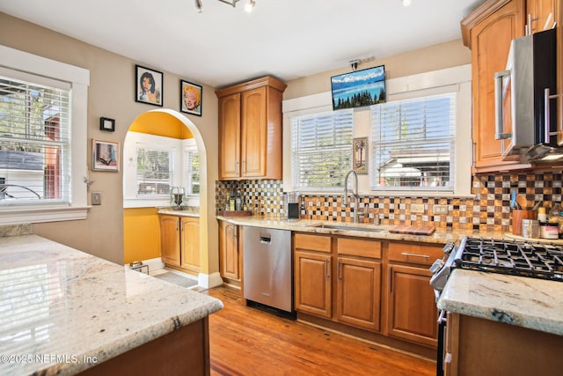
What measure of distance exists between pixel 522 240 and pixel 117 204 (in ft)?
10.9

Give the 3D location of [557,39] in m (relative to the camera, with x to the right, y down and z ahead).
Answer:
(0.90, -0.48, 0.94)

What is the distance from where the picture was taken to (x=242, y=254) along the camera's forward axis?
3.17m

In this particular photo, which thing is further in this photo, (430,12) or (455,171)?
(455,171)

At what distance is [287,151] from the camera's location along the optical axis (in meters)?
3.49

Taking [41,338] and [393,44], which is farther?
[393,44]

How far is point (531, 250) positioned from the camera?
1.42 meters

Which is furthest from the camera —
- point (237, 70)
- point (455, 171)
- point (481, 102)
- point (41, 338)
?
point (237, 70)

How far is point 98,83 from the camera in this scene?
267 centimetres

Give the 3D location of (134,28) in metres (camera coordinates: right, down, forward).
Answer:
(-1.21, -1.31, 2.36)

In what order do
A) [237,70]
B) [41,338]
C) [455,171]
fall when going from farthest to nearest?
[237,70]
[455,171]
[41,338]

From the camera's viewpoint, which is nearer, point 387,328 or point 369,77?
point 387,328

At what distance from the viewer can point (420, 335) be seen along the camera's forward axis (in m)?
2.14

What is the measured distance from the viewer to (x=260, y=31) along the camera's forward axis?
2406 millimetres

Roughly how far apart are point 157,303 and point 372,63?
292cm

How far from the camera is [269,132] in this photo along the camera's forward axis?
340 centimetres

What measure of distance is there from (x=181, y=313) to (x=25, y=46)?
267cm

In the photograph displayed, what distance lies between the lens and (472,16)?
6.74ft

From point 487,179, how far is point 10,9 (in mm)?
3934

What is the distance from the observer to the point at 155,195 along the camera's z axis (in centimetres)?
459

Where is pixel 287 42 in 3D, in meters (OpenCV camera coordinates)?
(0.05, -1.31, 2.60)

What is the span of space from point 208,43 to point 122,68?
0.95 m

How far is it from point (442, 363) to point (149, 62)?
3451mm
